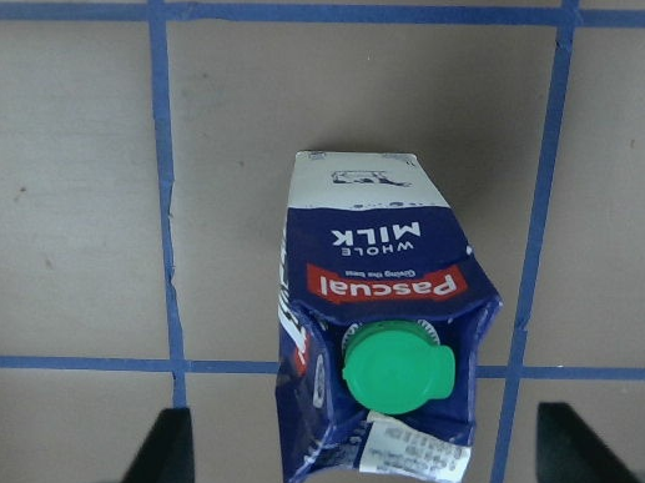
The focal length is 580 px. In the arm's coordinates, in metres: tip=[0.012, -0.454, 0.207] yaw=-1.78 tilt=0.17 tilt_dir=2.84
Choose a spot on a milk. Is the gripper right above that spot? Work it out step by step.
Milk: at (378, 347)
Spot straight below the gripper: (356, 366)
Offset right in the image ≈ 0.007 m
Offset up in the image ≈ 0.007 m
Image right, in the arm's axes = (cos(yaw), sin(yaw)) = (cos(-1.78), sin(-1.78)) = (-0.208, -0.978)
Image up, in the arm's axes = (-sin(yaw), cos(yaw)) = (0.978, -0.208)
Move = offset right * image right + offset up * image up = 0.007 * (-0.208, -0.978) + 0.007 * (0.978, -0.208) = (0.005, -0.008) m
New position = tip + move = (0.012, -0.454) + (0.005, -0.008) = (0.017, -0.462) m
Length of the move = sqrt(0.005^2 + (-0.008)^2) = 0.009 m
Lined up (within 0.02 m)? 0.009 < 0.02, so yes
